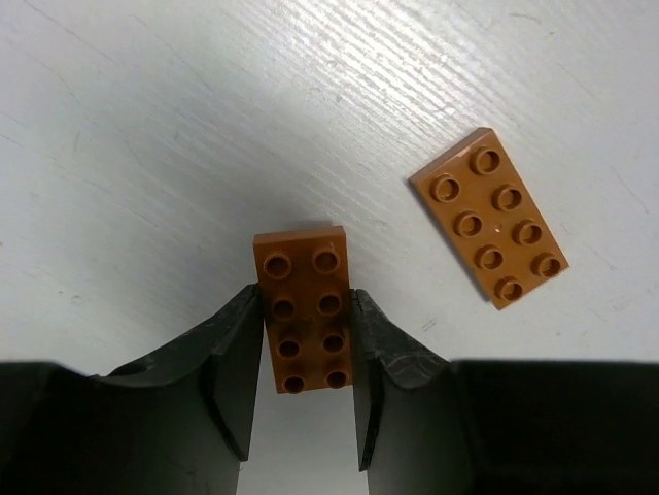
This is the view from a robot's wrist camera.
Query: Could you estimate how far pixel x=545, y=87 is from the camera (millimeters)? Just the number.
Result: 139
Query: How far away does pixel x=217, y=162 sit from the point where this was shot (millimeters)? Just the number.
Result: 145
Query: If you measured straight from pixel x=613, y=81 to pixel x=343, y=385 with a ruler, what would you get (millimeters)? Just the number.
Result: 145
